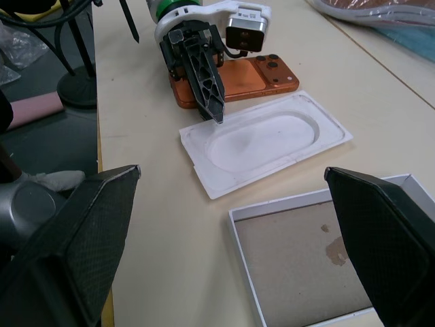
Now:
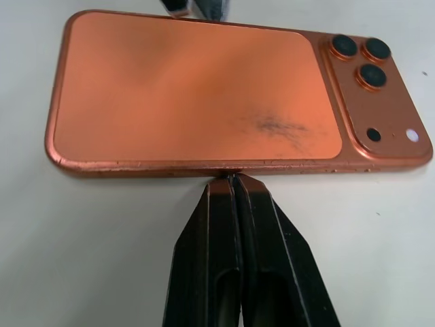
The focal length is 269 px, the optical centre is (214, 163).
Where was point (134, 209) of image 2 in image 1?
[207, 127]
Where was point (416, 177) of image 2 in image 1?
[295, 98]
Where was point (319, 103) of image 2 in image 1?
[252, 85]
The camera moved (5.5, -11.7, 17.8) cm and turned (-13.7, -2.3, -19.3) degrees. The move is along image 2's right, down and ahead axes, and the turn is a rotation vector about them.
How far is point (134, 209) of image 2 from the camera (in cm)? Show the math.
In image 1: (207, 127)
Lens distortion: small
With the camera's turn undone = (207, 127) rotated by (13.7, 2.3, 19.3) degrees = (242, 61)
Disparity in y = 61 - 209 = -148 px
Pixels from centre = 61 - 163 = -102 px
Depth = (focal length * move down - pixels from centre * move ahead) / disparity = (269 * (-11.7) - (-102) * 17.8) / (-148) = (-3147.3 - (-1815.6)) / (-148) = -1331.7 / (-148) = 9.0 cm
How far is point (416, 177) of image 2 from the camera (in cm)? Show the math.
In image 1: (295, 98)
Lens distortion: small
With the camera's turn undone = (295, 98) rotated by (13.7, 2.3, 19.3) degrees = (344, 61)
Disparity in y = 61 - 177 = -116 px
Pixels from centre = 61 - 163 = -102 px
Depth = (focal length * move down - pixels from centre * move ahead) / disparity = (269 * (-11.7) - (-102) * 17.8) / (-116) = (-3147.3 - (-1815.6)) / (-116) = -1331.7 / (-116) = 11.5 cm
